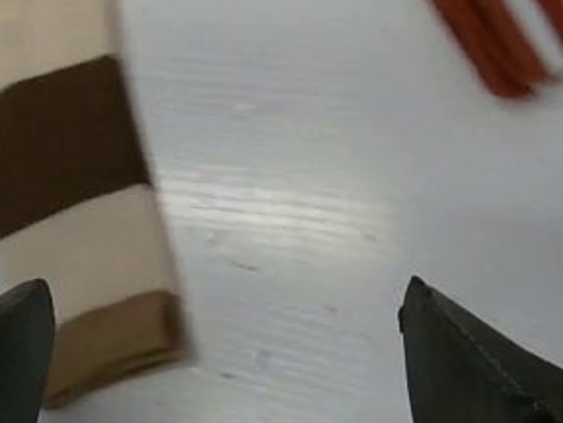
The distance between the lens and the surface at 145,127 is 13 inches.
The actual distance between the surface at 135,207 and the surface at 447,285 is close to 5 inches.
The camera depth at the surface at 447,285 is 11 inches.
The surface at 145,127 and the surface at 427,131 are 5 inches apart.
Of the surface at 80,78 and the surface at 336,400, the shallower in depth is the surface at 336,400.
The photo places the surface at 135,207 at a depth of 13 inches.
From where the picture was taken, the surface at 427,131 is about 12 inches away.
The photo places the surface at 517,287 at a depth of 11 inches.
